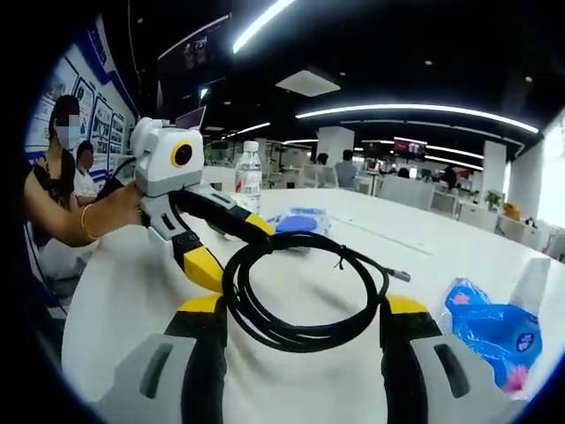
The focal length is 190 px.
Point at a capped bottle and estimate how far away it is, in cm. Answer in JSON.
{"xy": [248, 177], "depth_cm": 37.9}
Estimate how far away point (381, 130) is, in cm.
476.4
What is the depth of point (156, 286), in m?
0.17
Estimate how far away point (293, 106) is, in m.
4.66
